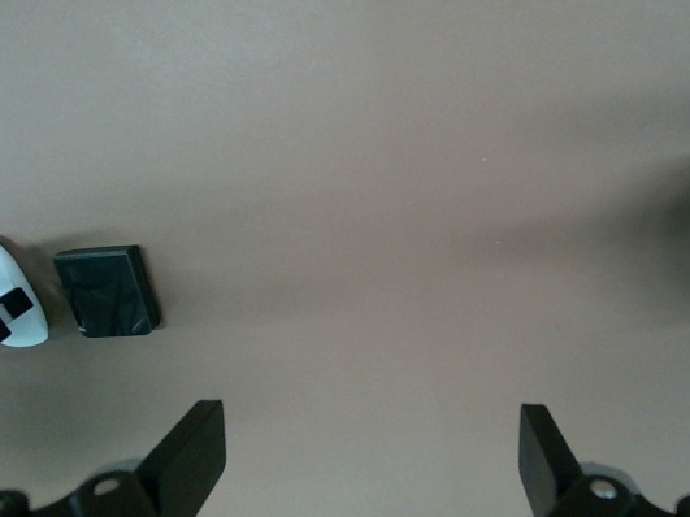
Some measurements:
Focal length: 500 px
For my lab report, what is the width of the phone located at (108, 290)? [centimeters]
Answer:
approximately 7.7 centimeters
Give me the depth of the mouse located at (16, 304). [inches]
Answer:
approximately 17.6 inches
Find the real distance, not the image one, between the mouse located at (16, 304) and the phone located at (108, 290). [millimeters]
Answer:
approximately 85 millimeters
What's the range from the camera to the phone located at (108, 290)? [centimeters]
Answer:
approximately 44.5 centimeters
